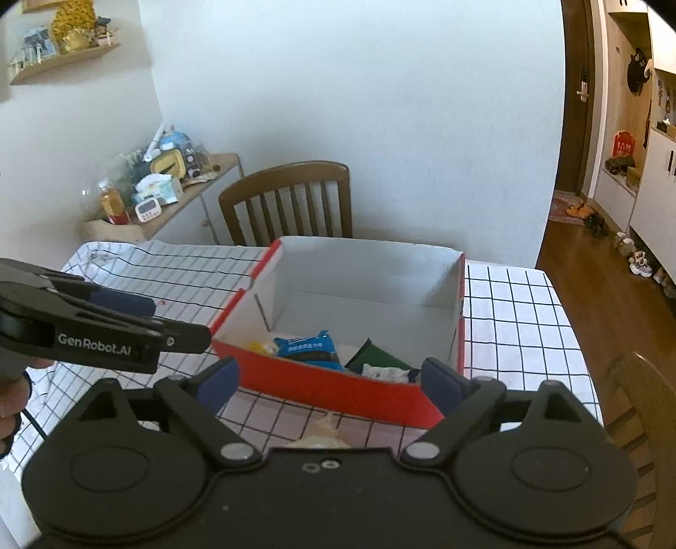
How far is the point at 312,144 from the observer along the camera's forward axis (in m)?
1.114

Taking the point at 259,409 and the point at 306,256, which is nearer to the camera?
the point at 259,409

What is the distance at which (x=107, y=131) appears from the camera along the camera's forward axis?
0.844m

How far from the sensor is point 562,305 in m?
1.384

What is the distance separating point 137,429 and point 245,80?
1.261 m

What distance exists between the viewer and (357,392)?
30.1 centimetres

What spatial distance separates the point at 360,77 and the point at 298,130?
314 mm

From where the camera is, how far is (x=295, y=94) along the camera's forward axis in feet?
3.244

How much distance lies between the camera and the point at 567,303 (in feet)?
4.562

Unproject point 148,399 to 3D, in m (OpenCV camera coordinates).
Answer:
(-0.053, 0.032, 0.076)

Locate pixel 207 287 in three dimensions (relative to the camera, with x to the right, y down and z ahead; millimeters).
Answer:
(-245, 0, 587)

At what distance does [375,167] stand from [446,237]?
0.416m

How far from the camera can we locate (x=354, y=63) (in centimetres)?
87.1

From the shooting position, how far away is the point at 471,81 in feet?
2.667

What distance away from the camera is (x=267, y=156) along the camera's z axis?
1185mm

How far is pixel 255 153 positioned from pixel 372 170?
0.483 metres

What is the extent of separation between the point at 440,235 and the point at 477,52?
76.0 centimetres

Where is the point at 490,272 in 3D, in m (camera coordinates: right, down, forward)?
(0.285, -0.028, 0.517)

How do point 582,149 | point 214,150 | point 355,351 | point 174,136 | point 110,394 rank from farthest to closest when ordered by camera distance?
point 582,149 → point 214,150 → point 174,136 → point 355,351 → point 110,394

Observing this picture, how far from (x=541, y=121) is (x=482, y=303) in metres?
0.874

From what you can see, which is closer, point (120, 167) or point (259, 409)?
point (259, 409)

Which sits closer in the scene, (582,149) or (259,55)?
(259,55)

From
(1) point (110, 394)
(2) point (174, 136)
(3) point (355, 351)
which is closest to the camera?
(1) point (110, 394)
